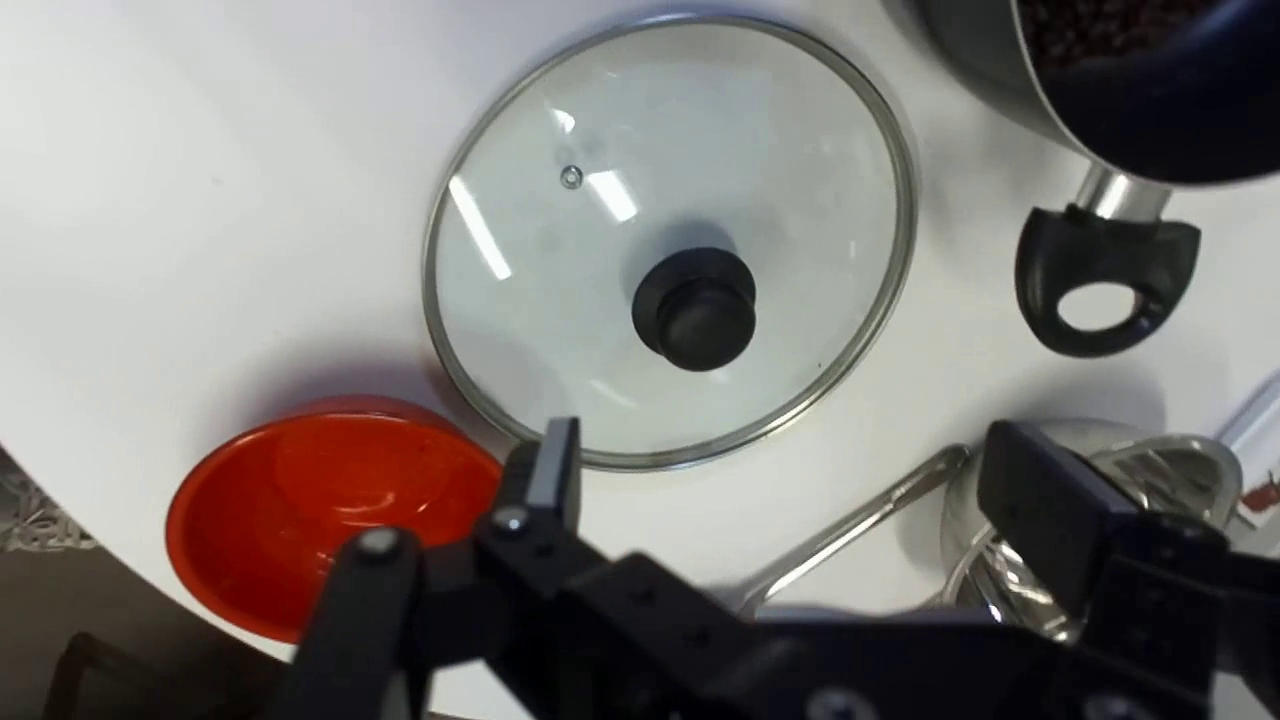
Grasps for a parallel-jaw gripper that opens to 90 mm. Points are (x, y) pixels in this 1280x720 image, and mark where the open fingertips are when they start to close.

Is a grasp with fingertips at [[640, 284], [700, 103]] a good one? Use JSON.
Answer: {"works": false, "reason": "finger_hits_object"}

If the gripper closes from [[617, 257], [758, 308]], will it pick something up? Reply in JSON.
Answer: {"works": true}

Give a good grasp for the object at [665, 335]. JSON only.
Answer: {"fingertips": [[613, 334], [765, 249]]}

